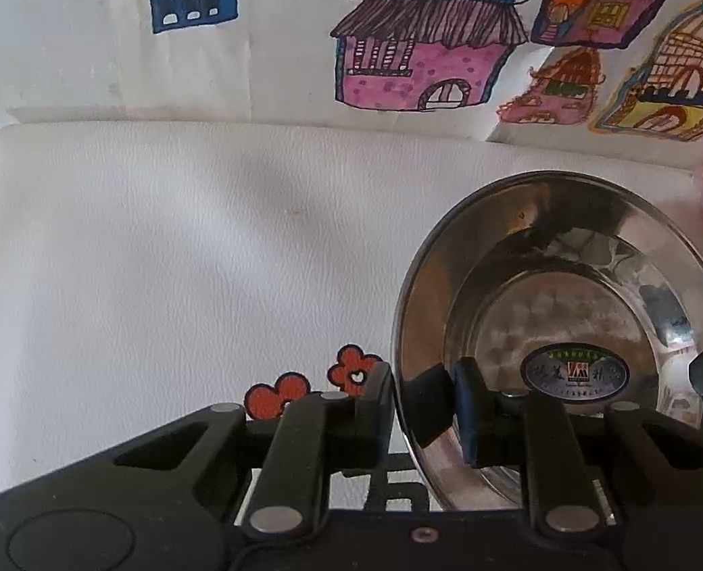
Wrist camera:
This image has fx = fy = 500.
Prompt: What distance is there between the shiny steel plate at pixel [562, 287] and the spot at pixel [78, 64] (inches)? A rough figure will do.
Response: 9 inches.

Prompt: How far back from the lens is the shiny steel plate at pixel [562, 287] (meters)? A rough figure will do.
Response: 0.19 meters.

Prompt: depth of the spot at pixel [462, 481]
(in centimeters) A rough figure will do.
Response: 14 centimeters.

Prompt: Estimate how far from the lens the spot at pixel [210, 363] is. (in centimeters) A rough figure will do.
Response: 18 centimeters.

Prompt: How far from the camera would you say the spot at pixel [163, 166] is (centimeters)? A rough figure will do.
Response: 21 centimeters.

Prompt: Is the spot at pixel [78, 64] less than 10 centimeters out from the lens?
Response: No.

